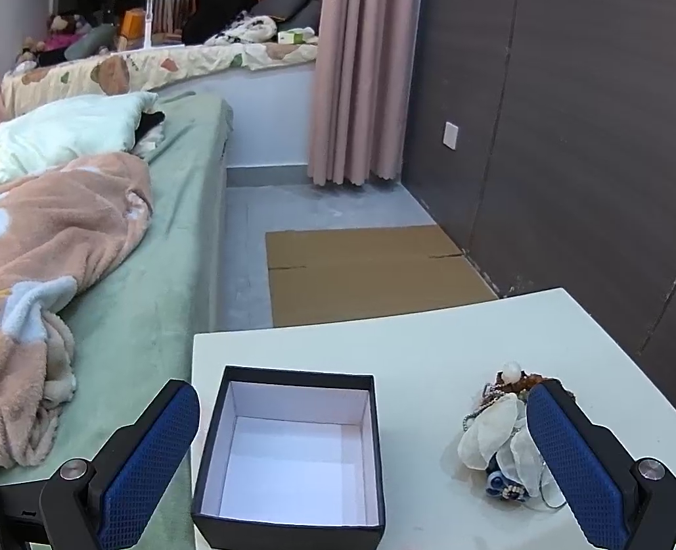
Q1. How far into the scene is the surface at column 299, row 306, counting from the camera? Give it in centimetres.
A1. 113.9 centimetres

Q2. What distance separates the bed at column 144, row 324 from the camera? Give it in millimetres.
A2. 388 millimetres

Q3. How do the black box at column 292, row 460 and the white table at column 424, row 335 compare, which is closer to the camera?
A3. the black box

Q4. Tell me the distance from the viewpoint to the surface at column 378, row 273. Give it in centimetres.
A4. 128.6 centimetres

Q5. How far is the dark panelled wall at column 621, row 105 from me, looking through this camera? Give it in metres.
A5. 0.651 metres

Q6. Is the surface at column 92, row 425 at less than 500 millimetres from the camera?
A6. yes

